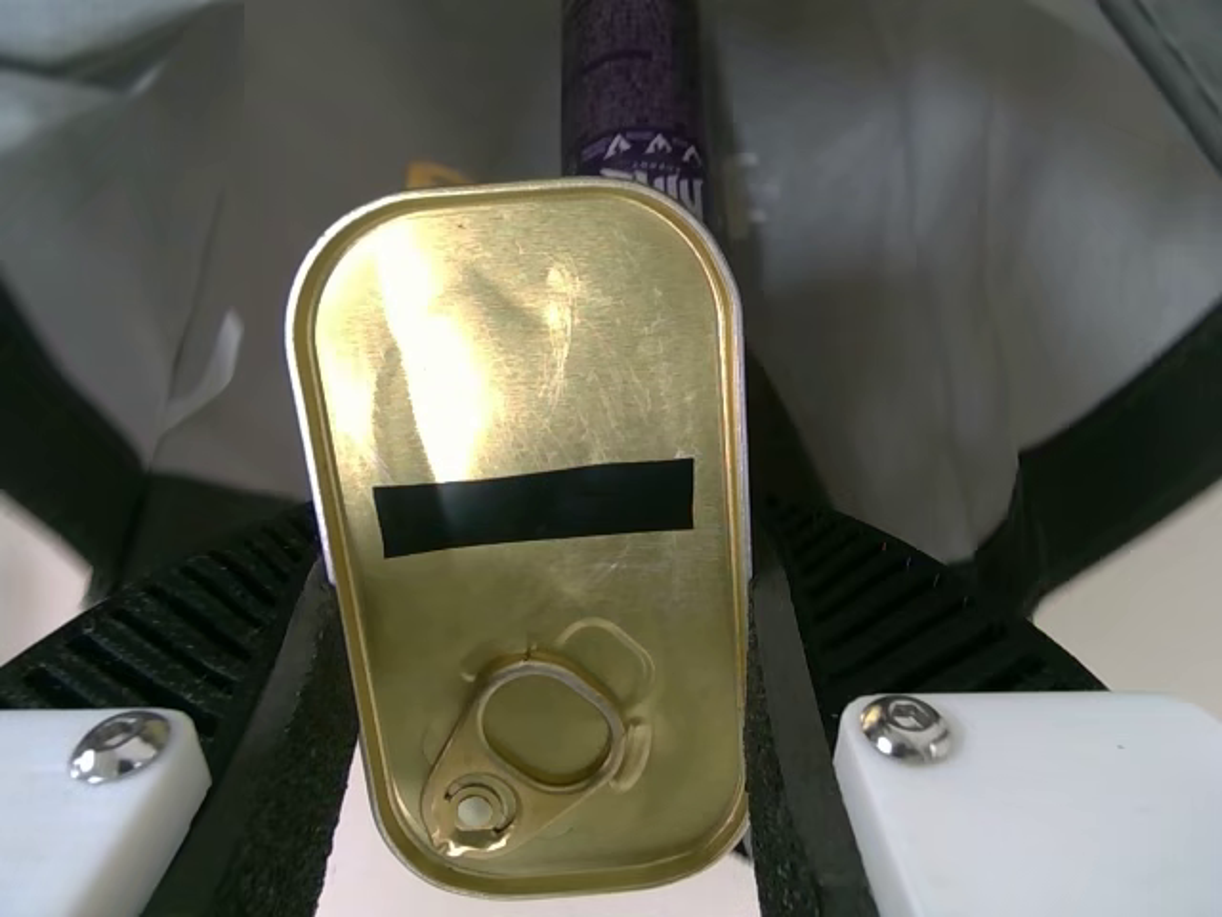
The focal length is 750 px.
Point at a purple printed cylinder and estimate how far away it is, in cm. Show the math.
Position in the image: (632, 86)
Edges: (562, 106), (701, 106)
Apparent size = 701 - 562 = 139 px
Real size: about 5.2 cm
Distance from the camera = focal length * real size / apparent size = 750 * 5.2 / 139 = 28.1 cm
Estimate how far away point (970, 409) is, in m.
0.265
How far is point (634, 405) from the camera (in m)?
0.095
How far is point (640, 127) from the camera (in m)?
0.260
